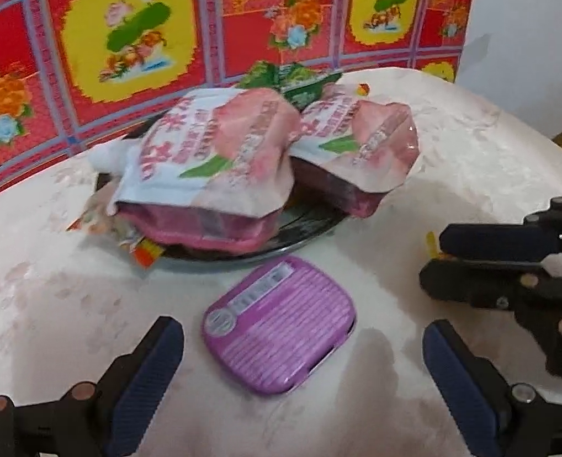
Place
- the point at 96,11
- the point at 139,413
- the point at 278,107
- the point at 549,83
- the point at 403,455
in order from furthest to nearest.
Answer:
the point at 549,83 → the point at 96,11 → the point at 278,107 → the point at 403,455 → the point at 139,413

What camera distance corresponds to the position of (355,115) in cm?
15.8

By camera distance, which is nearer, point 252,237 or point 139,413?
point 139,413

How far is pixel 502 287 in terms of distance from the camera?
10.1cm

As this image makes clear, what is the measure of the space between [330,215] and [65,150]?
24.5 centimetres

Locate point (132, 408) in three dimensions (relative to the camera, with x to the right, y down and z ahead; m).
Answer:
(-0.038, 0.045, 0.070)

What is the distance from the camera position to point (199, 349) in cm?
13.4

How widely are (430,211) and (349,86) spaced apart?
10.2 centimetres

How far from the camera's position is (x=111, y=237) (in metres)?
0.179

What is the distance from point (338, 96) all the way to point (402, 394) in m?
0.149

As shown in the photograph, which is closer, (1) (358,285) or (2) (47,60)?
(1) (358,285)

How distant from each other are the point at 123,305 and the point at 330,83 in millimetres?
181

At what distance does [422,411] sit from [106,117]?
310 millimetres

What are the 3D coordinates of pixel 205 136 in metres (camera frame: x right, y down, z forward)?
(-0.030, -0.036, 0.126)

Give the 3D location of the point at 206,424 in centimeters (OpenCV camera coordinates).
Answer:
(-2.9, 7.5, 11.2)

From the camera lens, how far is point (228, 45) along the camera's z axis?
28.0 cm

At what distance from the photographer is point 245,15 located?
0.266 meters

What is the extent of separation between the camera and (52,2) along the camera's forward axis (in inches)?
6.60

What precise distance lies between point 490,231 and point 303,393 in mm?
109

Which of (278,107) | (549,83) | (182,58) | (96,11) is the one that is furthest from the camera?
(549,83)

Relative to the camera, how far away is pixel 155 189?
0.114 meters

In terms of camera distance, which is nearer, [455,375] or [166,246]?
[455,375]

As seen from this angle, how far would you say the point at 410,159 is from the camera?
0.160 metres
